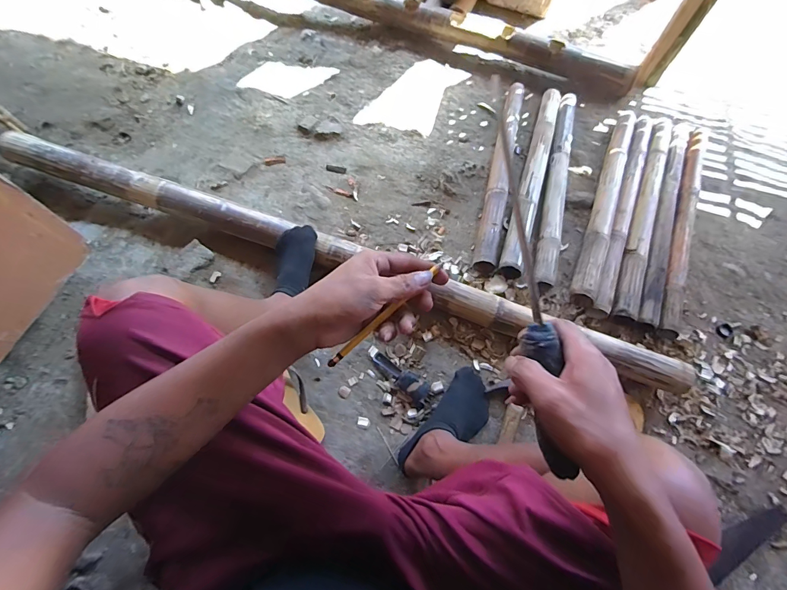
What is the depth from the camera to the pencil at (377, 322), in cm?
36.7
